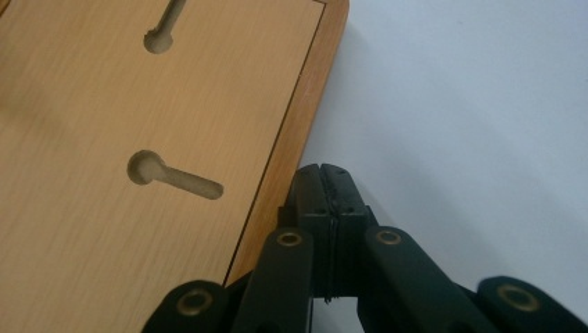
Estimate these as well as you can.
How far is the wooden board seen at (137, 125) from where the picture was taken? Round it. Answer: It's about 10cm away.
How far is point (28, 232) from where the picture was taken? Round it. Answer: It's about 9cm away.
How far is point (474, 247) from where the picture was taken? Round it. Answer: It's about 12cm away.
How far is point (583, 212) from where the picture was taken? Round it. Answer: It's about 12cm away.
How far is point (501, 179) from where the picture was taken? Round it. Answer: It's about 12cm away.
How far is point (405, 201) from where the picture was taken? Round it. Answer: It's about 12cm away.
